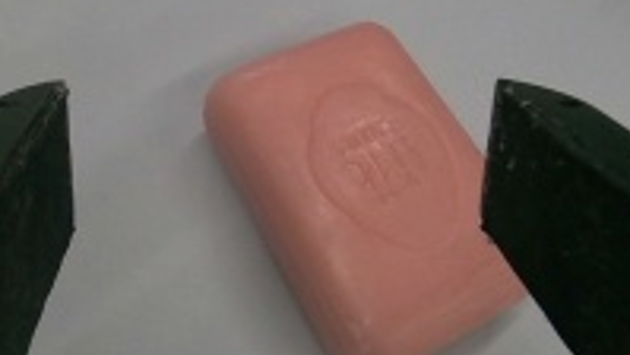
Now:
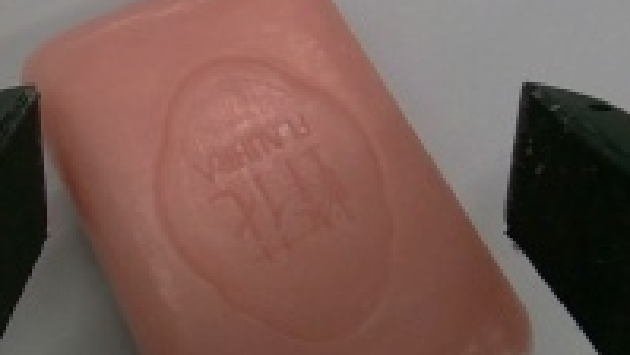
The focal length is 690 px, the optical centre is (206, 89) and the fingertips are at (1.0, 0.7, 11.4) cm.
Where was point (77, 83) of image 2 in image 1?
[250, 98]
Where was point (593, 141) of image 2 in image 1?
[559, 135]
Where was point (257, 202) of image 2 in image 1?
[372, 168]
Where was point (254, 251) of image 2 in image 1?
[373, 197]
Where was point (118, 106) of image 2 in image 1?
[279, 110]
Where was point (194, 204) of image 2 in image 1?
[333, 168]
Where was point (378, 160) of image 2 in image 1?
[444, 145]
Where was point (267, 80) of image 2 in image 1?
[372, 97]
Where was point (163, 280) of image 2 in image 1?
[317, 213]
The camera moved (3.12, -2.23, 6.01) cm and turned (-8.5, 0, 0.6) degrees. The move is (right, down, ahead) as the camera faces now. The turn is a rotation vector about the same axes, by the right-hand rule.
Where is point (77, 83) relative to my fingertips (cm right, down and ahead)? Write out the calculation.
Match in image 1: (250, 98)
Lens distortion: small
Without the rotation = (250, 98) rotated by (8.5, 0, -0.6) degrees = (250, -5)
Disparity in x = 250 - 77 = 173 px
Pixels from centre = 250 - 206 = 44 px
Depth = (focal length × move right - pixels from centre × move ahead) / disparity = (690 × 3.12 - 44 × 6.01) / 173 = (2152.8 - 264.44) / 173 = 1888.36 / 173 = 10.9 cm
Right of the camera = (x - centre x) × depth / focal length = (77 - 206) × 10.9 / 690 = -2.0 cm
Down from the camera = (y - centre y) × depth / focal length = (83 - 89) × 10.9 / 690 = -0.1 cm
From the fingertips = (right, down, depth) - fingertips = (-2.0, -0.1, 10.9) - (1.0, 0.7, 11.4) = (-3.0, -0.8, -0.5) cm
If I closed now, would that point be between the fingertips? maybe
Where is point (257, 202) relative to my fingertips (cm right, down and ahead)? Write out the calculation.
Match in image 1: (372, 168)
Lens distortion: small
Without the rotation = (372, 168) rotated by (8.5, 0, -0.6) degrees = (371, 64)
Disparity in y = 64 - 202 = -138 px
Pixels from centre = 64 - 89 = -25 px
Depth = (focal length × move down - pixels from centre × move ahead) / disparity = (690 × (-2.23) - (-25) × 6.01) / (-138) = (-1538.7 - (-150.25)) / (-138) = -1388.45 / (-138) = 10.1 cm
Right of the camera = (x - centre x) × depth / focal length = (257 - 206) × 10.1 / 690 = 0.7 cm
Down from the camera = (y - centre y) × depth / focal length = (202 - 89) × 10.1 / 690 = 1.7 cm
From the fingertips = (right, down, depth) - fingertips = (0.7, 1.7, 10.1) - (1.0, 0.7, 11.4) = (-0.3, 1.0, -1.3) cm
If I closed now, would that point be between the fingertips? yes
